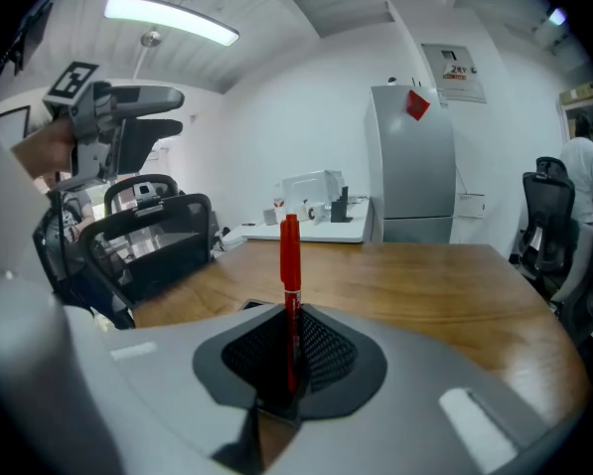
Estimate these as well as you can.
distance from camera to point column 219, row 129 = 196 cm.
3D dist the red marker at column 289, row 267 to point column 366, row 197 = 127 cm.
the red marker at column 289, row 267 camera range = 10 cm.
point column 204, row 184 distance to camera = 262 cm.
point column 264, row 156 compared to point column 370, row 102, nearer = Point column 370, row 102.
far object point column 366, row 197 vs point column 285, row 246 = Point column 366, row 197.
point column 328, row 157 z-depth = 142 cm.
